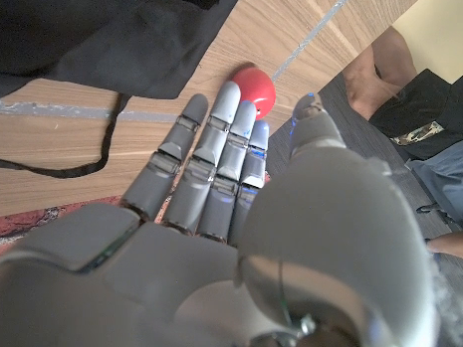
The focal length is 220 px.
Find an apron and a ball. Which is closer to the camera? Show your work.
Apron: at (78, 40), depth ≈ 20.7 cm
Ball: at (256, 86), depth ≈ 34.3 cm
Comparison: 20.7 < 34.3
Answer: apron
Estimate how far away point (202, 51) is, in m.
0.250
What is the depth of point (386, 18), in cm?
44.3
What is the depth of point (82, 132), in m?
0.319
